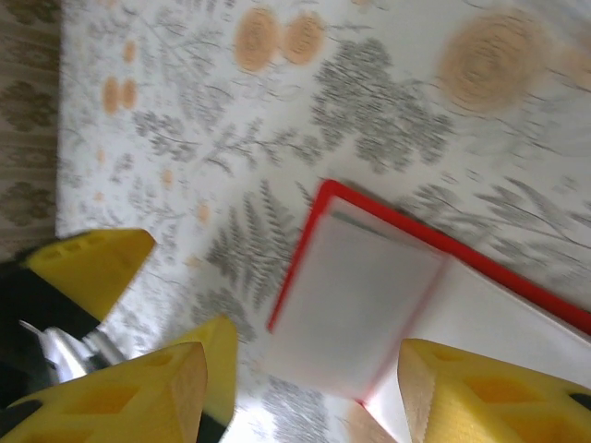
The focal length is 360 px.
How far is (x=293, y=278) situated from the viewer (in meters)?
0.229

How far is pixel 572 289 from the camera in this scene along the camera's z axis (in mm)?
138

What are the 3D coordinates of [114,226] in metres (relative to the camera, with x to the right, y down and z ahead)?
(-0.198, 0.006, 0.387)

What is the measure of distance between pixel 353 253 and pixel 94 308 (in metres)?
0.159

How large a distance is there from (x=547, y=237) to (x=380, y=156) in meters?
0.082

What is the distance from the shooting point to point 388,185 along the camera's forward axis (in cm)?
18.4

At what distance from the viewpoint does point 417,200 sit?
0.572 ft

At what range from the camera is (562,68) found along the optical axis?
0.135 m

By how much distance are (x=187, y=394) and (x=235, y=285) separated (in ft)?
0.611

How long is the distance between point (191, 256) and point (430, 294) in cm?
20.0

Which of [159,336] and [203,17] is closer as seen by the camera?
[203,17]

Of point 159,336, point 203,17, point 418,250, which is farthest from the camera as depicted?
point 159,336

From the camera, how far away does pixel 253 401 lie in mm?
261

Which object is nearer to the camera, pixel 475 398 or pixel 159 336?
pixel 475 398

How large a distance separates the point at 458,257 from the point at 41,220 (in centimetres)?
61.3

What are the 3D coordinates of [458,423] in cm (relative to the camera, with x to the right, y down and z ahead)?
(2.8, 3.5, 6.2)

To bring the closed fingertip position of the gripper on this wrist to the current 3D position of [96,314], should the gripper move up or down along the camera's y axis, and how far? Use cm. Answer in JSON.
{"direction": "down", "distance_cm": 2.1}

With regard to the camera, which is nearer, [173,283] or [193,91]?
[193,91]

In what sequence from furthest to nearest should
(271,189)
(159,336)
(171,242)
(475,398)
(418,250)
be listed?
1. (159,336)
2. (171,242)
3. (271,189)
4. (418,250)
5. (475,398)

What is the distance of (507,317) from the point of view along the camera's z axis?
14.7cm

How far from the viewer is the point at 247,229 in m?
0.253

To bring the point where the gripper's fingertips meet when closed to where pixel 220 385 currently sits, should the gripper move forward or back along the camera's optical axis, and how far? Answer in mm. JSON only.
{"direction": "forward", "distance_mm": 42}

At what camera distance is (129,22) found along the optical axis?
33.8 centimetres

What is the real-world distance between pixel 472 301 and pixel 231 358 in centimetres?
10.5

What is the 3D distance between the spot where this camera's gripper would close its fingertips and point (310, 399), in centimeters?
15.3

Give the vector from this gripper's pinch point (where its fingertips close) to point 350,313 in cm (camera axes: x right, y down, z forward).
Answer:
(2.5, 1.0, 8.4)

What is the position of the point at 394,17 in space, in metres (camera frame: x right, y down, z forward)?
(0.047, -0.100, 0.175)
